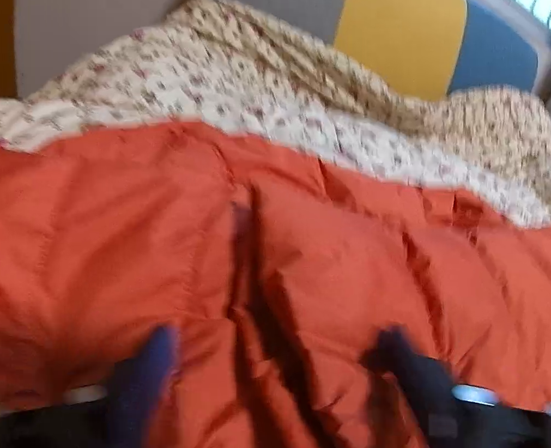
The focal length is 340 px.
Looking at this photo, what's the depth of the spot at pixel <435, 427>?
A. 3.0 centimetres B. 6.3 centimetres
=> B. 6.3 centimetres
Report the depth value at the spot at pixel <50, 203>.
A. 23.2 centimetres B. 14.0 centimetres
=> B. 14.0 centimetres
Is the spot at pixel <253, 64> set back farther from the camera than the spot at pixel <301, 228>?
A. No B. Yes
=> B. Yes
Which is closer to where the photo was taken from, the spot at pixel <229, 1> or the spot at pixel <460, 338>?
A. the spot at pixel <460, 338> B. the spot at pixel <229, 1>
=> A. the spot at pixel <460, 338>
Depth estimate for the spot at pixel <29, 280>, please.
A. 2.4 centimetres B. 25.3 centimetres C. 5.2 centimetres D. 11.5 centimetres
=> D. 11.5 centimetres
Distance from the spot at pixel <229, 1> to the spot at pixel <460, 338>?
A. 45.6 centimetres B. 91.1 centimetres
=> B. 91.1 centimetres
